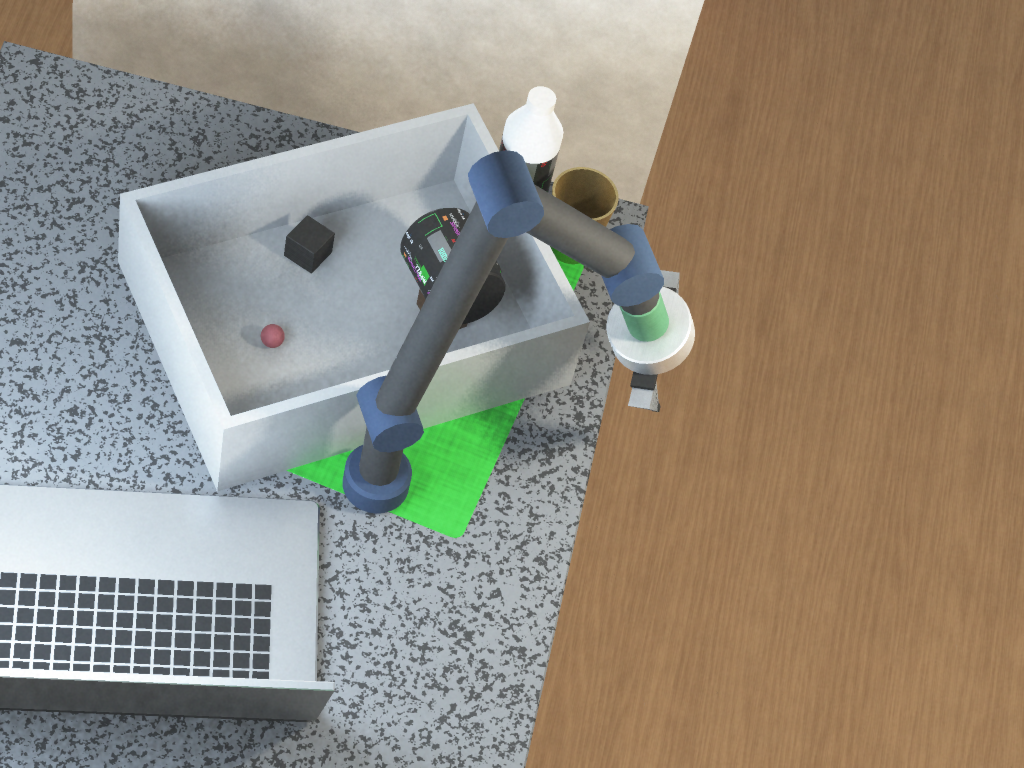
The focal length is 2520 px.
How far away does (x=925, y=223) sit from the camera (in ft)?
12.293

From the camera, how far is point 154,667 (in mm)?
2423

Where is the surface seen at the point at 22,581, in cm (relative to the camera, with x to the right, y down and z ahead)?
(-47.6, 19.2, 245.1)

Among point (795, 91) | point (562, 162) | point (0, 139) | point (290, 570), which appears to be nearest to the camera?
point (290, 570)

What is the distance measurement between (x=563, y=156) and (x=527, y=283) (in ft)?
1.985

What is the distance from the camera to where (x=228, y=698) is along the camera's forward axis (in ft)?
7.475

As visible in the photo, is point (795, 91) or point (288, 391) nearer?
point (288, 391)

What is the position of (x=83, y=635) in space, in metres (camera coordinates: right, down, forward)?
(-0.413, 0.243, 2.430)

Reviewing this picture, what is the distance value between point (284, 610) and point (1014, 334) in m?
1.547

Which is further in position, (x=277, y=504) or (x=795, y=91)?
(x=795, y=91)

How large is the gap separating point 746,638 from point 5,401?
3.800 ft

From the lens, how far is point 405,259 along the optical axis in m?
2.643

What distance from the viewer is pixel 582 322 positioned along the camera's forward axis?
258.6cm

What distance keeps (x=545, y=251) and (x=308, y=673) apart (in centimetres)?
51.3

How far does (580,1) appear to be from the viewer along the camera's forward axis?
3019 mm

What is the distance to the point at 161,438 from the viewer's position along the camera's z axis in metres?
2.576

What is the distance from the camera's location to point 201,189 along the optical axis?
2619 mm
